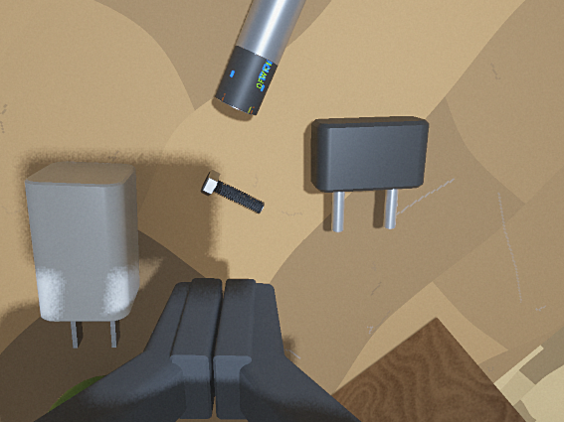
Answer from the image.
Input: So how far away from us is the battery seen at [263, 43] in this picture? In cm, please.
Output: around 12.7 centimeters
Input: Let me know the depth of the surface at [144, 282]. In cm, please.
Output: around 16.1 centimeters
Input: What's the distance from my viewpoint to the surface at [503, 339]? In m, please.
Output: around 0.191 meters
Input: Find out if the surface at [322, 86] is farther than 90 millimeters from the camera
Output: yes
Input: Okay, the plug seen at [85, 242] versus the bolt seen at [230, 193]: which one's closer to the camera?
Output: the plug
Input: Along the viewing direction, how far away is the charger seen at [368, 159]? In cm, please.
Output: around 14.0 centimeters
